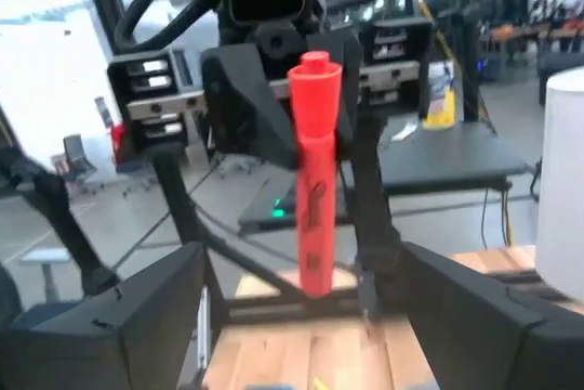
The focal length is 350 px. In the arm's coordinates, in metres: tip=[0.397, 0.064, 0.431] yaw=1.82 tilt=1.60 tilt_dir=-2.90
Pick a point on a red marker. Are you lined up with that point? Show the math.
Red marker: at (316, 75)
Where the gripper would land if lowered vertically: below the picture
Offset right in the picture: about 0.019 m
Offset up in the picture: about 0.038 m
Picture right, in the arm's axes = (cos(yaw), sin(yaw)) = (cos(1.82), sin(1.82)) = (-0.247, 0.969)
Picture up, in the arm's axes = (-sin(yaw), cos(yaw)) = (-0.969, -0.247)
Move = offset right * picture right + offset up * picture up = 0.019 * (-0.247, 0.969) + 0.038 * (-0.969, -0.247) = (-0.042, 0.009) m
Goal = tip + move = (0.397, 0.064) + (-0.042, 0.009) = (0.355, 0.073) m
Length of the move = sqrt((-0.042)^2 + 0.009^2) = 0.043 m
Lined up (within 0.02 m)? 0.043 >= 0.02, so no
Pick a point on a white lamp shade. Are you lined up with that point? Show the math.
White lamp shade: at (578, 212)
Where the gripper would land if lowered vertically: below the picture
Offset right in the picture: about 0.296 m
Offset up in the picture: about 0.253 m
Picture right, in the arm's axes = (cos(yaw), sin(yaw)) = (cos(1.82), sin(1.82)) = (-0.247, 0.969)
Picture up, in the arm's axes = (-sin(yaw), cos(yaw)) = (-0.969, -0.247)
Move = offset right * picture right + offset up * picture up = 0.296 * (-0.247, 0.969) + 0.253 * (-0.969, -0.247) = (-0.318, 0.224) m
Goal = tip + move = (0.397, 0.064) + (-0.318, 0.224) = (0.079, 0.288) m
Length of the move = sqrt((-0.318)^2 + 0.224^2) = 0.389 m
Lined up (within 0.02 m)? 0.389 >= 0.02, so no
